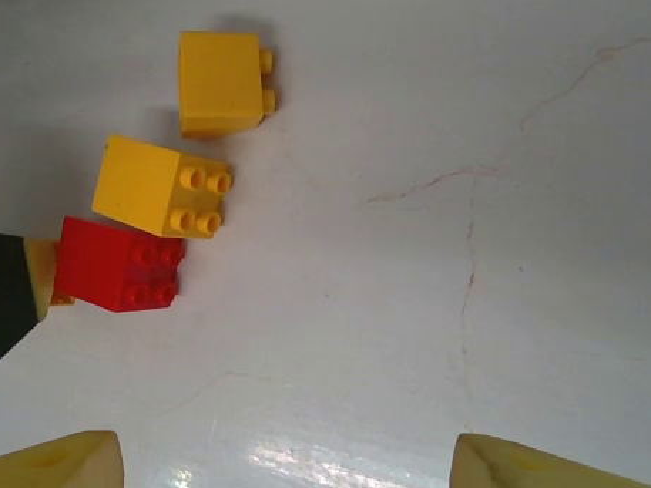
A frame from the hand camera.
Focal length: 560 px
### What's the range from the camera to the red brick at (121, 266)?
0.208 m

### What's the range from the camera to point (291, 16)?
0.215 m

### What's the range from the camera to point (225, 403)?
0.223 m

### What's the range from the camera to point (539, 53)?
0.177 m

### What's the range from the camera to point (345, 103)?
0.204 m

